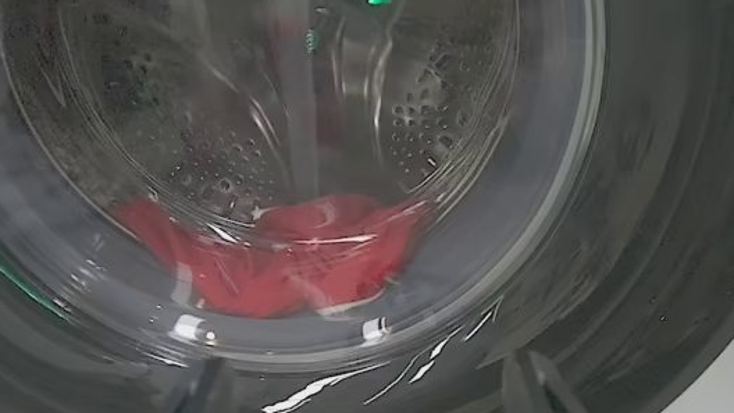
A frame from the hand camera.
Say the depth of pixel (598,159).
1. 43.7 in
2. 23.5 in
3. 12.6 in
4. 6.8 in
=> 3
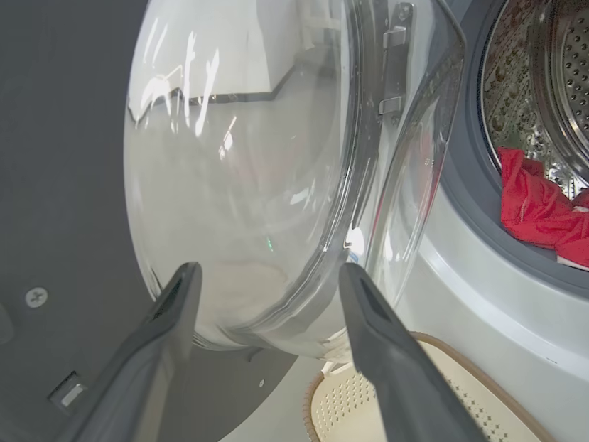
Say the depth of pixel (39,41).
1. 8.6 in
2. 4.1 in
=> 2
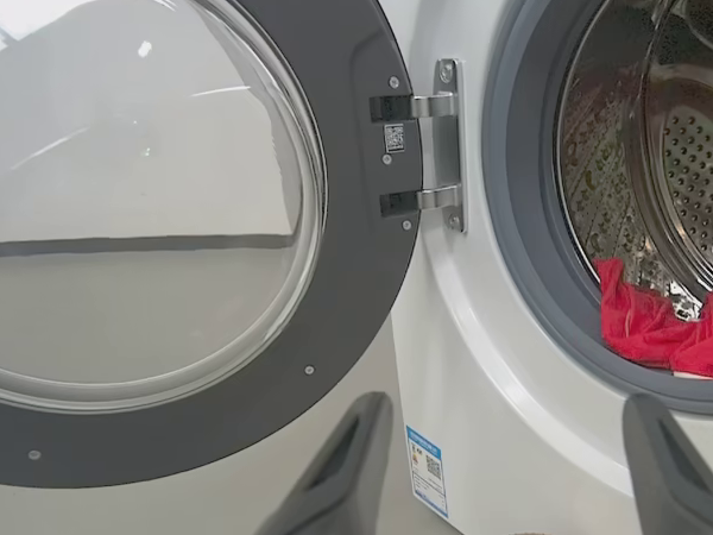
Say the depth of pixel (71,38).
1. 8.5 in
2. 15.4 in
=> 2
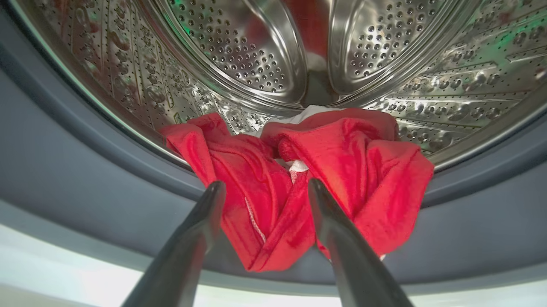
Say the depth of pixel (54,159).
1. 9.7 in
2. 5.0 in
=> 2
